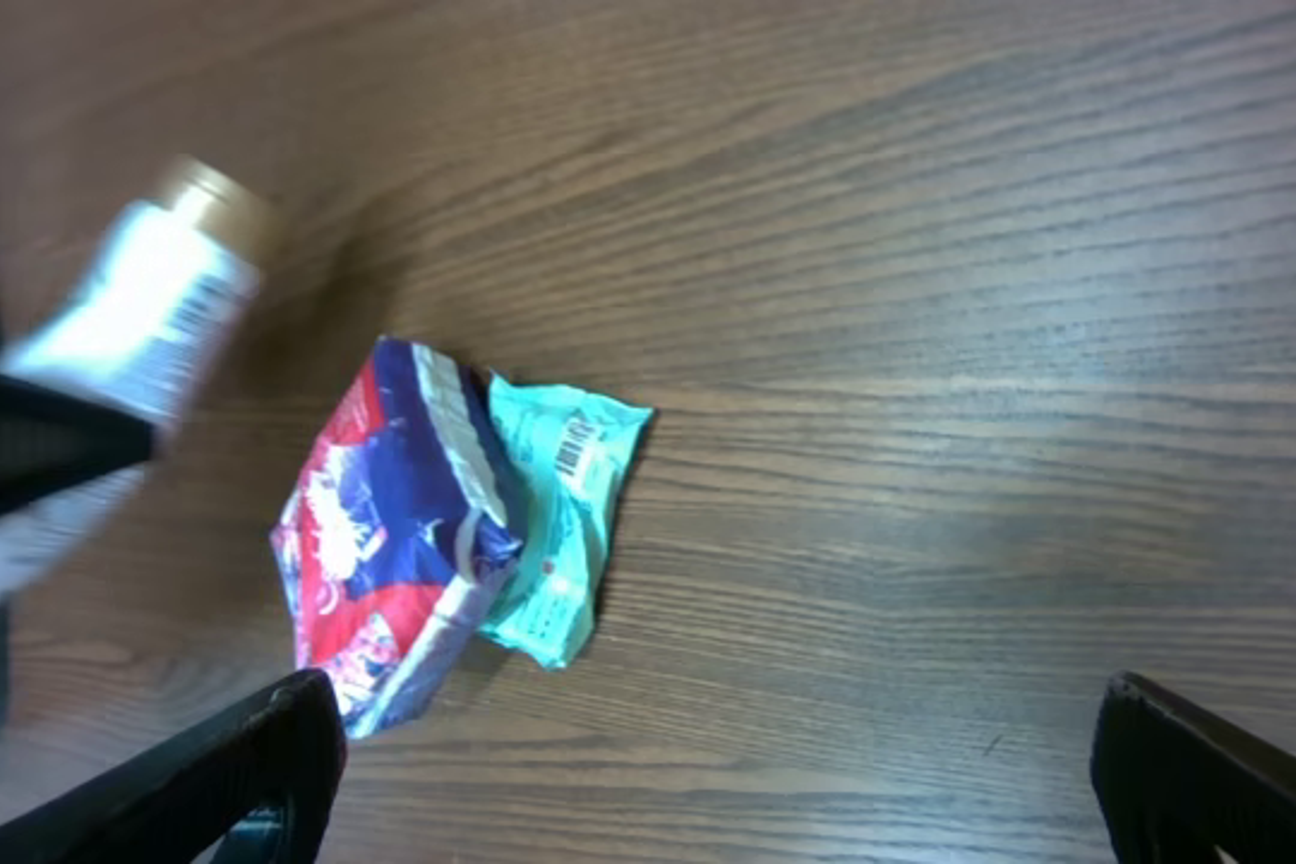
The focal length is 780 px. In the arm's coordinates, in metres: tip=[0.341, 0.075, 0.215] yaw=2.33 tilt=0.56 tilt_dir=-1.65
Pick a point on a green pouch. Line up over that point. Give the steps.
Green pouch: at (567, 430)
Where the gripper would land: (939, 505)
Offset right in the image ≈ -0.158 m
Offset up in the image ≈ 0.026 m
Image right, in the arm's axes = (cos(yaw), sin(yaw)) = (cos(2.33), sin(2.33)) = (-0.688, 0.725)
Image up, in the arm's axes = (-sin(yaw), cos(yaw)) = (-0.725, -0.688)
Move = offset right × image right + offset up × image up = -0.158 × (-0.688, 0.725) + 0.026 × (-0.725, -0.688) = (0.090, -0.132) m
Goal = tip + move = (0.341, 0.075) + (0.090, -0.132) = (0.431, -0.057) m
Distance to move = √(0.090² + (-0.132)²) = 0.160 m
Lined up already (within 0.02 m)? 0.160 ≥ 0.02, so no
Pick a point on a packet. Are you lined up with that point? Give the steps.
Packet: at (397, 541)
Where the gripper would land: (939, 505)
Offset right in the image ≈ -0.193 m
Offset up in the image ≈ -0.016 m
Image right, in the arm's axes = (cos(yaw), sin(yaw)) = (cos(2.33), sin(2.33)) = (-0.688, 0.725)
Image up, in the arm's axes = (-sin(yaw), cos(yaw)) = (-0.725, -0.688)
Move = offset right × image right + offset up × image up = -0.193 × (-0.688, 0.725) + (-0.016) × (-0.725, -0.688) = (0.144, -0.129) m
Goal = tip + move = (0.341, 0.075) + (0.144, -0.129) = (0.485, -0.054) m
Distance to move = √(0.144² + (-0.129)²) = 0.193 m
Lined up (within 0.02 m)? 0.193 ≥ 0.02, so no
